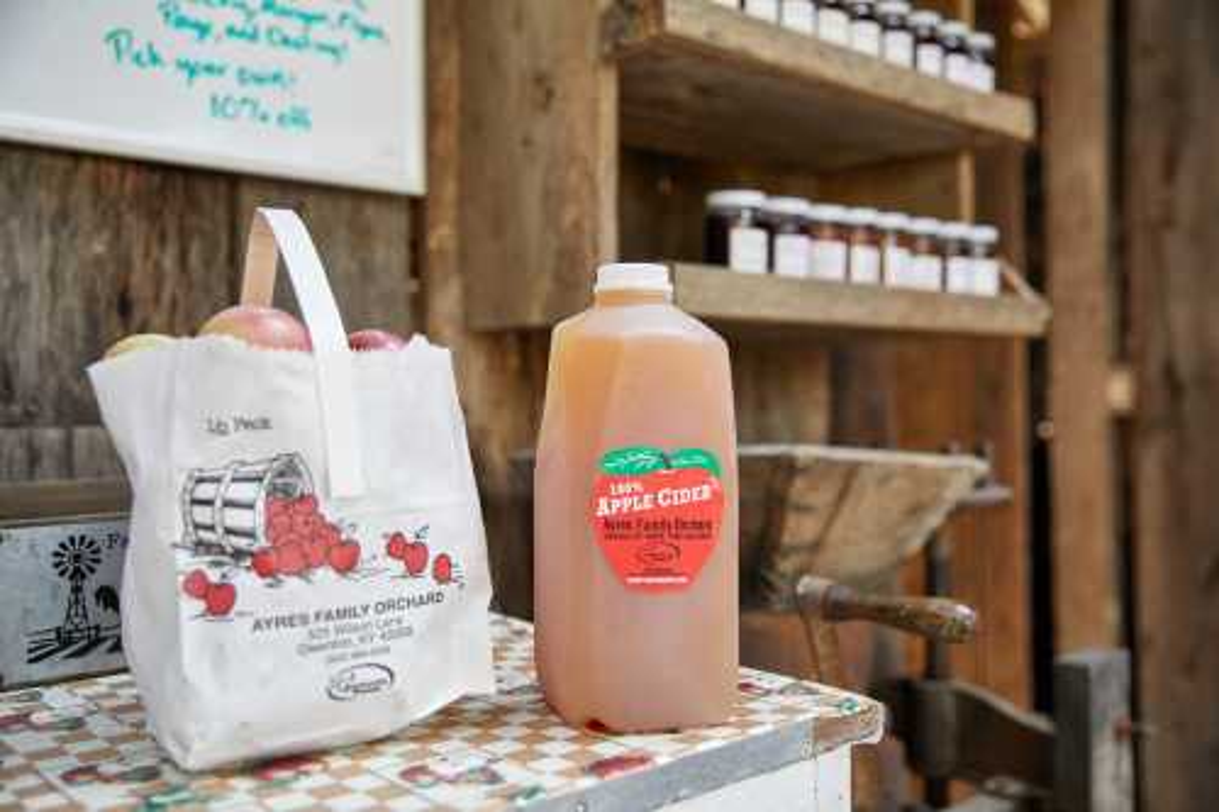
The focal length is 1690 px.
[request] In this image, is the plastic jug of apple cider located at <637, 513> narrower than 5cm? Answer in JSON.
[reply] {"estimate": false}
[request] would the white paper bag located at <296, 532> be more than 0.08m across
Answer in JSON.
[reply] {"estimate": true}
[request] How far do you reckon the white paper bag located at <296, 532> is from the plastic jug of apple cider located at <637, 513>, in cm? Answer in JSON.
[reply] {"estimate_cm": 18.9}
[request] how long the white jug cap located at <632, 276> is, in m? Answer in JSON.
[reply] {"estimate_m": 0.043}
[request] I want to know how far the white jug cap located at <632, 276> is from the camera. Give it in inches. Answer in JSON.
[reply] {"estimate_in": 38.9}
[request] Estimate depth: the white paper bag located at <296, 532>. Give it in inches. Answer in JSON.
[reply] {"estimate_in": 36.0}
